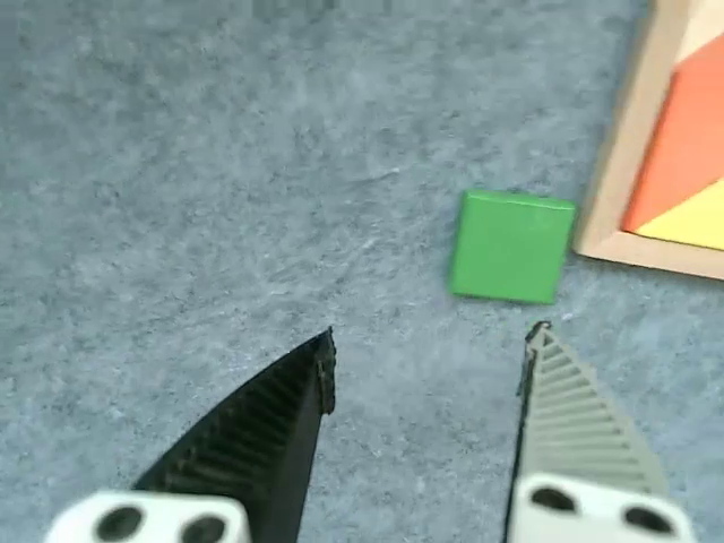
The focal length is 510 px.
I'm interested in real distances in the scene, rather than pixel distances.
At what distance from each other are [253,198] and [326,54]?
0.168 feet

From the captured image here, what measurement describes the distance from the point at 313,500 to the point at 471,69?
0.18 meters

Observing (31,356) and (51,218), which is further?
(31,356)

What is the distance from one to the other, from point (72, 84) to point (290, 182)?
0.243 feet

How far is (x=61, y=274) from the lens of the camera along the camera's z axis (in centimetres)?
18.8

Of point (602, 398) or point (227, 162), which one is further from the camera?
point (227, 162)

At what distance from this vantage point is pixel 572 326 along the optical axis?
18.7 centimetres

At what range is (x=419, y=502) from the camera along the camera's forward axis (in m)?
0.22

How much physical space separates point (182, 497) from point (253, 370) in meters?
0.13

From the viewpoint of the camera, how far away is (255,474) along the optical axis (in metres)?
0.09

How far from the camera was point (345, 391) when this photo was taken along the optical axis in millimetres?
202

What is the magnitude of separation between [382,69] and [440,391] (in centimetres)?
12.0

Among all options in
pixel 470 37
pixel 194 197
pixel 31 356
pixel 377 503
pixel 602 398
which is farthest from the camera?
pixel 377 503

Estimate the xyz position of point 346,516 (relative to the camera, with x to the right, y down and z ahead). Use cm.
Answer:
(-0.7, 10.8, 22.7)

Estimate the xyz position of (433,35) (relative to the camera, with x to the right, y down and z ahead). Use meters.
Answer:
(0.021, -0.070, 0.152)

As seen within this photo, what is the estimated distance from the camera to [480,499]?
221mm

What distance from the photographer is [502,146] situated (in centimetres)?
16.4

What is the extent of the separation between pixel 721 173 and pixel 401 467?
0.16 metres

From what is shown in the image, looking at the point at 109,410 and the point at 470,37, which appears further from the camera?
the point at 109,410

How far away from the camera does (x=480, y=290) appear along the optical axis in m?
0.17

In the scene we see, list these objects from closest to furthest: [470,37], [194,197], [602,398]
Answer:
[602,398]
[470,37]
[194,197]

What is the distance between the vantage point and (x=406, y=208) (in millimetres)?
173

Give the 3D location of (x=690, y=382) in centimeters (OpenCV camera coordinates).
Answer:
(12.5, 4.2, 19.4)
